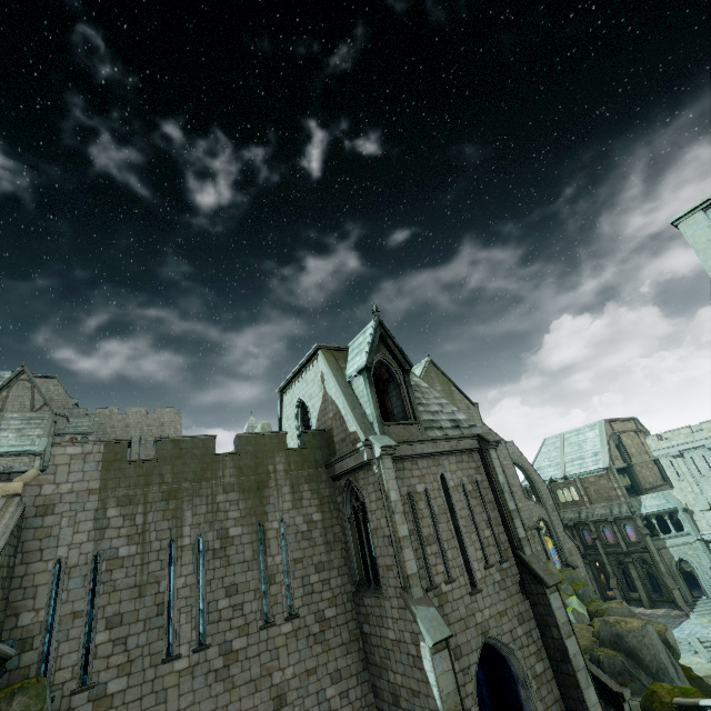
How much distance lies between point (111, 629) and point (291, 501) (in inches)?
276

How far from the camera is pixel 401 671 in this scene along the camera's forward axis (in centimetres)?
1238

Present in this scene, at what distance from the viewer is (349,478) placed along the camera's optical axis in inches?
631

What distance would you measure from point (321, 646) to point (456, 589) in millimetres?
5637

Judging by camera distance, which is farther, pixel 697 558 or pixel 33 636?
pixel 697 558

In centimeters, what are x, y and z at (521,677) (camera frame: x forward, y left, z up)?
(1383, -646, -1251)

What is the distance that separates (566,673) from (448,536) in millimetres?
6706

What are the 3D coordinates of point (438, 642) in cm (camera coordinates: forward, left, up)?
(1138, -265, -920)

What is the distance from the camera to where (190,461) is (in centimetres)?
1452

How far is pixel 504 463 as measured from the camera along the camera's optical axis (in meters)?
41.9

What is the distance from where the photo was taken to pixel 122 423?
44.9 meters

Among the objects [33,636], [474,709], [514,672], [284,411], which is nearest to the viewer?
[33,636]

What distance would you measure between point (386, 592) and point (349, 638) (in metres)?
2.96

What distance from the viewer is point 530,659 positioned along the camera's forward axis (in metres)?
14.2

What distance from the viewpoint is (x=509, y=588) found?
15.3 m

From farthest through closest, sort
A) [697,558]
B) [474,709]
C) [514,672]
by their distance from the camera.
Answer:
[697,558] > [514,672] > [474,709]

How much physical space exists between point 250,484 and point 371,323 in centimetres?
953

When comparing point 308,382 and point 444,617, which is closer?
point 444,617

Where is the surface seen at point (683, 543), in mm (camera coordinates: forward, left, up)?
(38750, -35783, -20525)

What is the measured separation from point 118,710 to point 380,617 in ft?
28.0

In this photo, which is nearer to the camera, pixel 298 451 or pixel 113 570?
pixel 113 570

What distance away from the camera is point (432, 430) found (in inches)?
679

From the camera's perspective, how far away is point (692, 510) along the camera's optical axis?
129ft
